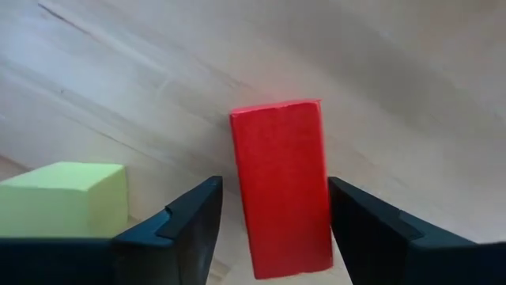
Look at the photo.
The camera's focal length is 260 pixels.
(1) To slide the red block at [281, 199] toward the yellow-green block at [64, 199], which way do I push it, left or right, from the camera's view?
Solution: left
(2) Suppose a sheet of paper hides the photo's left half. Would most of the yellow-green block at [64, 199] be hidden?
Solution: yes
